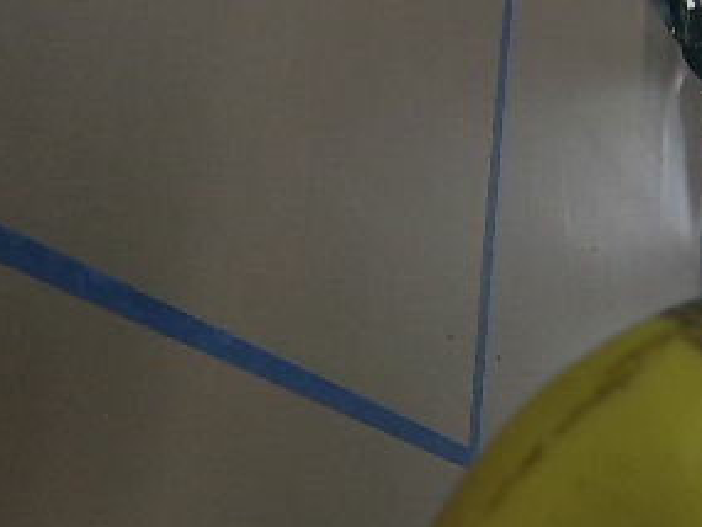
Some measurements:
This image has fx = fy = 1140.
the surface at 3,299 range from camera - 31.2 centimeters
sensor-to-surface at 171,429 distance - 36.9 centimeters
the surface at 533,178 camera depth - 65.0 centimeters
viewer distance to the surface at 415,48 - 53.4 centimeters
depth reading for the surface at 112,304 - 34.9 centimeters
